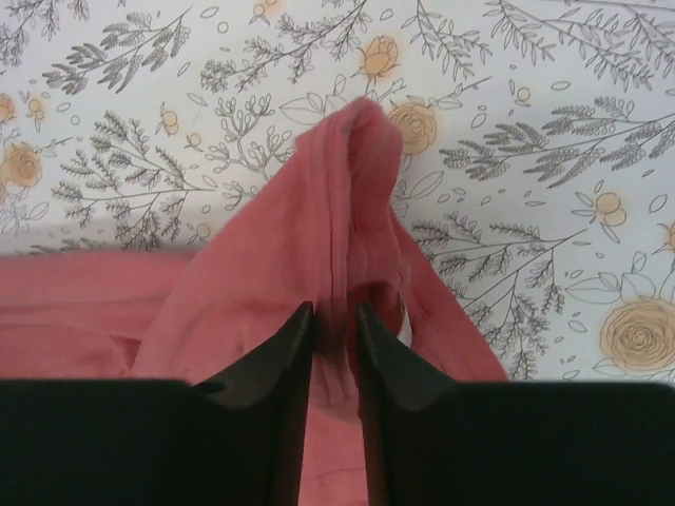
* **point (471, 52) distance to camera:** 0.201 m
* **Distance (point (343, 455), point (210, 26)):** 0.264 m
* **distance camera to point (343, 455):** 0.255 m
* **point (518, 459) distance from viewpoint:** 0.030 m
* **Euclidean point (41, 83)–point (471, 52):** 0.263 m
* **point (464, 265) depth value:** 0.223 m
